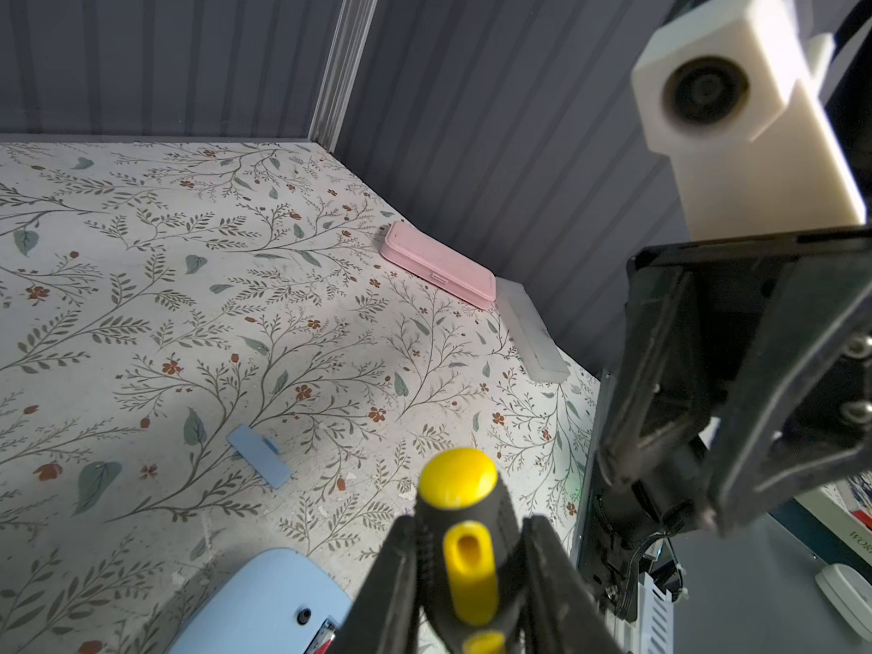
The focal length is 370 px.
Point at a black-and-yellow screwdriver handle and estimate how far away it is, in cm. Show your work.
Position in the image: (469, 552)
Edges: (417, 553), (520, 550)
Apparent size = √((520 - 417)² + (553 - 550)²) = 103 px
Real size ≈ 2.0 cm
Distance = focal length · real size / apparent size = 370 · 2.0 / 103 = 7.2 cm
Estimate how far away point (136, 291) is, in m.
0.33
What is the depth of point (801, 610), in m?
0.51
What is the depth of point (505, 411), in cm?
48.0
